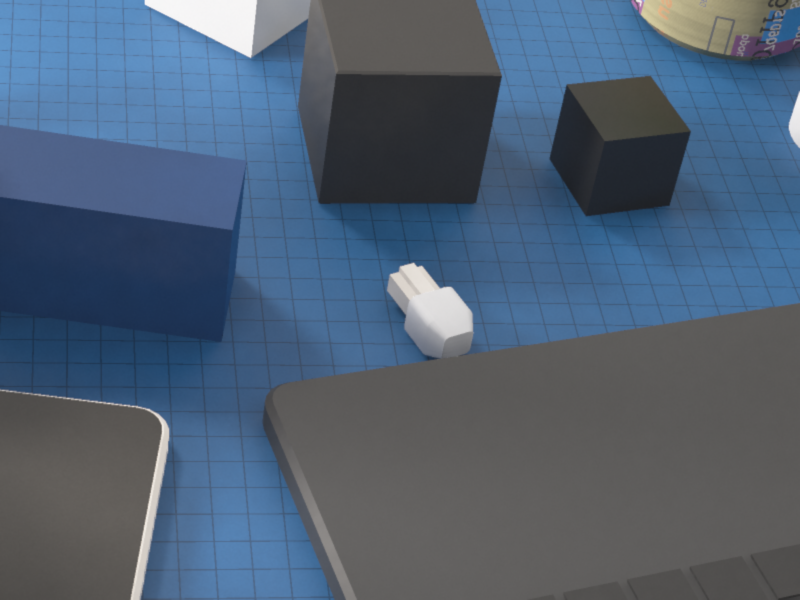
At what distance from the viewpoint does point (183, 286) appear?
0.57 m

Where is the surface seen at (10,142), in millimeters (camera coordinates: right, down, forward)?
(-115, -47, 572)

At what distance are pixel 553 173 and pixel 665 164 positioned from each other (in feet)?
0.14

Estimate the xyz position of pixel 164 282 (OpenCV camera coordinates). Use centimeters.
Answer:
(-6.9, -0.5, 57.0)

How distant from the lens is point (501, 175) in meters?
0.67

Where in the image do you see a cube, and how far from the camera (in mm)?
(397, 100), 616 mm

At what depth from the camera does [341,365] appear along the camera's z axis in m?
0.58

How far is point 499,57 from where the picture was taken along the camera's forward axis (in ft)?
2.36

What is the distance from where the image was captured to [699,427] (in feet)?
1.86

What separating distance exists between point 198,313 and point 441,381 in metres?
0.08

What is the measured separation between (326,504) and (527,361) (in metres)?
0.09

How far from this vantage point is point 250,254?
0.62 m

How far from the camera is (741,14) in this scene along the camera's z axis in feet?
2.36

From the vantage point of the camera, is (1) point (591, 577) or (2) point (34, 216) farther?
(2) point (34, 216)

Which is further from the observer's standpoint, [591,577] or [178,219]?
[178,219]

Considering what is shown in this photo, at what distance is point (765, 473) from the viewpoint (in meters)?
0.56

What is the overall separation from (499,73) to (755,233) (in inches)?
4.38

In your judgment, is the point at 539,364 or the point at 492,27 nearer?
the point at 539,364
